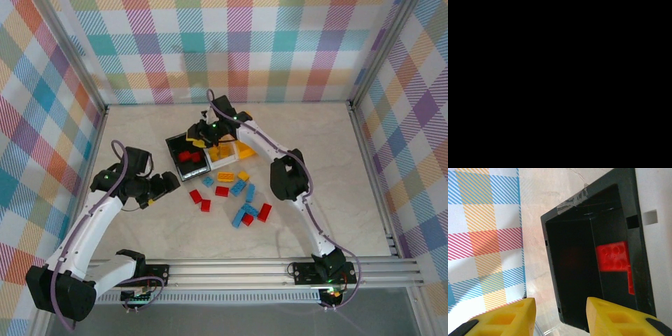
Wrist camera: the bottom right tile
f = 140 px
how far past point [649, 250] is the black container @ [568, 259], depth-wise
=> 11.1 cm
how far past the red brick @ [612, 257] is point [541, 303], depth-wise
=> 30.3 cm
how far past point [619, 218] is point [471, 281], depth-wise
=> 34.2 cm
how far past point [589, 310] is point [559, 223], depth-wise
=> 9.6 cm
Estimate depth: point [519, 307].
=> 7.6 cm
